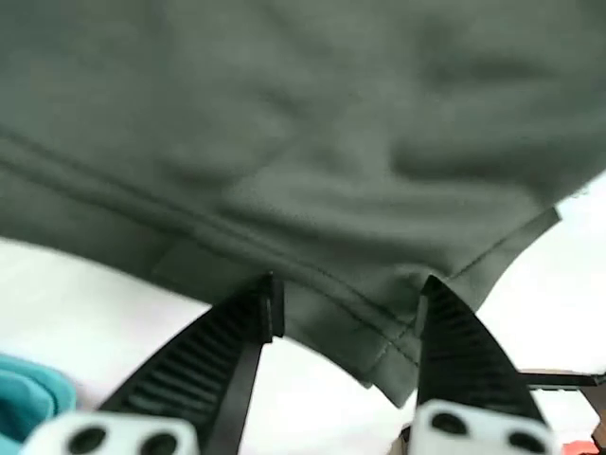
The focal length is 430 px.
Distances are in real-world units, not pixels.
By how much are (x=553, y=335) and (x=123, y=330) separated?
0.201 meters

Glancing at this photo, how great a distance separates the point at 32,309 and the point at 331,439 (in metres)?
0.175

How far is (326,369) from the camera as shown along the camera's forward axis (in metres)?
0.188

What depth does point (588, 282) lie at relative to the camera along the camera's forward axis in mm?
193

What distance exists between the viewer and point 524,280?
17.9 cm

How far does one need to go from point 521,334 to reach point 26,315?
207mm

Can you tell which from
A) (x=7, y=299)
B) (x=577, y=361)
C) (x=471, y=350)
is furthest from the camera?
(x=577, y=361)

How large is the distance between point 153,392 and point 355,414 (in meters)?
0.166

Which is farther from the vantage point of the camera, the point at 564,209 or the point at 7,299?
the point at 564,209

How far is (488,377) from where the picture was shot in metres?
0.088

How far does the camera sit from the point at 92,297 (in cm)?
12.9

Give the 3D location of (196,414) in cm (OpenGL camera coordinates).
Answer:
(-2.0, -3.5, -8.0)

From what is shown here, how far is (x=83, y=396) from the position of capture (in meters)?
0.158

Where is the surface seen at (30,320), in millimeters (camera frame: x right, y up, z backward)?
(-82, -28, -129)

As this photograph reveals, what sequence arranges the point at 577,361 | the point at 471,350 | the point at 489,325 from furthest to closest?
the point at 577,361
the point at 489,325
the point at 471,350

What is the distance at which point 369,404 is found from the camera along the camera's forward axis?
0.220 metres

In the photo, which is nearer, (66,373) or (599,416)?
(66,373)

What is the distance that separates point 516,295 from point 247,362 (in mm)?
134

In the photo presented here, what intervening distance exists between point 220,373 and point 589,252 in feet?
0.533

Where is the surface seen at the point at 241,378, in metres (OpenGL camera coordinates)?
(-0.014, -0.034, -0.097)

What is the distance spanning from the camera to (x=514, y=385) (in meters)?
0.086

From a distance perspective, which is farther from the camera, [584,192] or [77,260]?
[584,192]

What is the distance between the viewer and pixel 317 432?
229 mm
